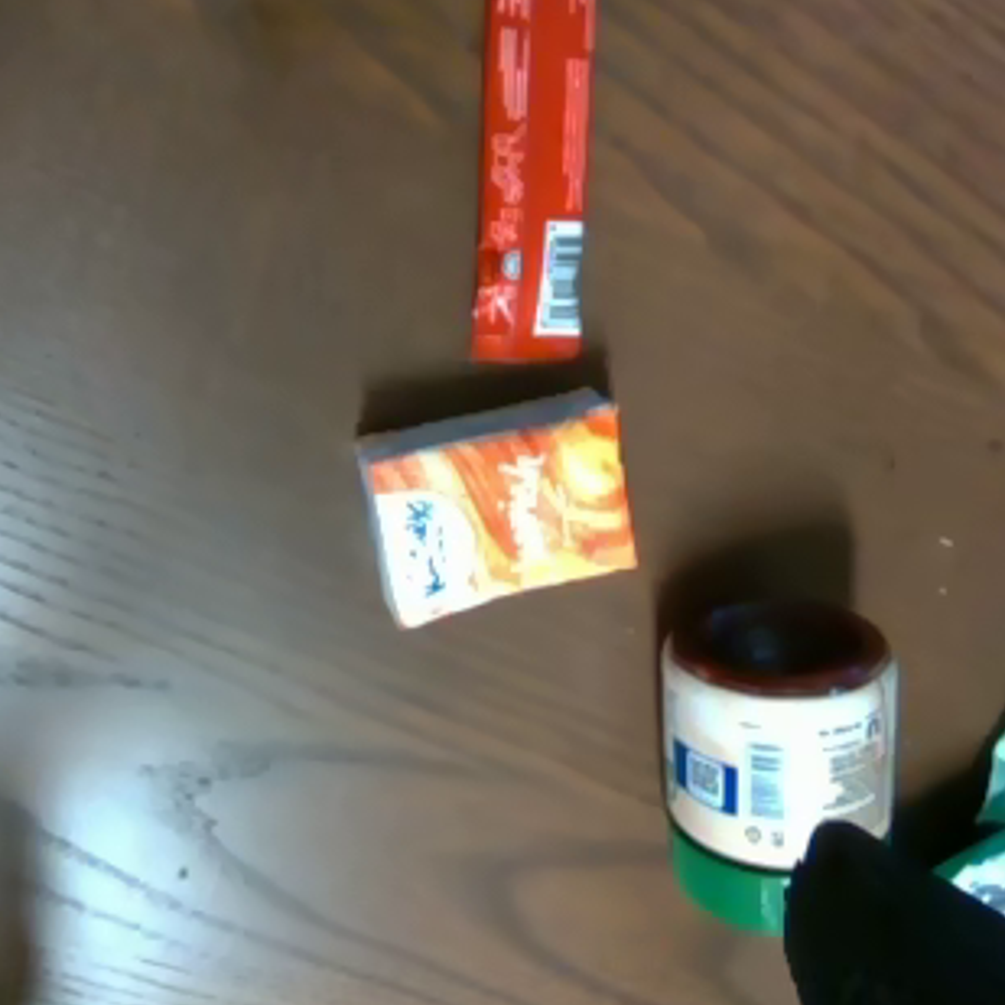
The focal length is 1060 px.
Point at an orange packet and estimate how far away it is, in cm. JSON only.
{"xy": [495, 489], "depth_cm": 29.3}
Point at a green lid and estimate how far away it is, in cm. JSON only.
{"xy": [733, 892], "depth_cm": 32.1}
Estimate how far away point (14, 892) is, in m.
0.339
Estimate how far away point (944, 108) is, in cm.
31.7
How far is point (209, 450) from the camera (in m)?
0.309
